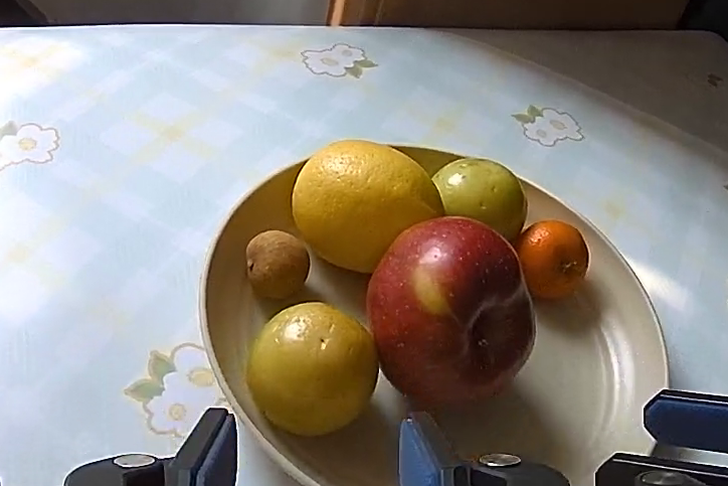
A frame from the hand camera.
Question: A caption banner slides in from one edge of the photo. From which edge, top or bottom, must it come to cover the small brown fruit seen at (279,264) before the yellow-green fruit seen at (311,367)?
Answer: top

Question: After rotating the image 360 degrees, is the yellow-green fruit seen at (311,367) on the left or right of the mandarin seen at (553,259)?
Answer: left

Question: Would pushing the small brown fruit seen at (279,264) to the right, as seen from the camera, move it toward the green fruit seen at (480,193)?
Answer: yes

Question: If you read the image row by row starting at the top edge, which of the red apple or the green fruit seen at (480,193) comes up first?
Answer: the green fruit

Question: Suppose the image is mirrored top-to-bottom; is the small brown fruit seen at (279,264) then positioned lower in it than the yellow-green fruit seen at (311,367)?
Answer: yes

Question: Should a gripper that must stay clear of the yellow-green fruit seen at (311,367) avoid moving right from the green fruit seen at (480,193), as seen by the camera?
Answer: no

